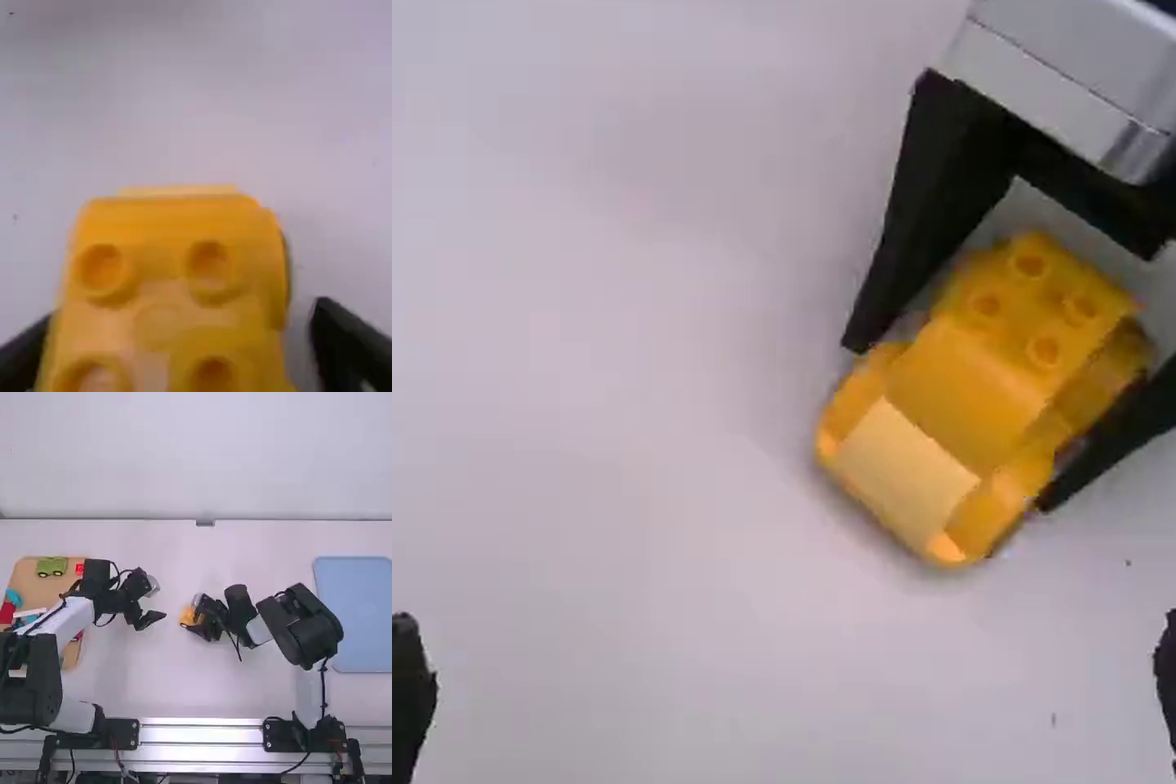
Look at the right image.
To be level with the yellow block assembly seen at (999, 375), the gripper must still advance 97 mm.
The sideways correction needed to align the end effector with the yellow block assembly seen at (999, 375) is 50 mm right.
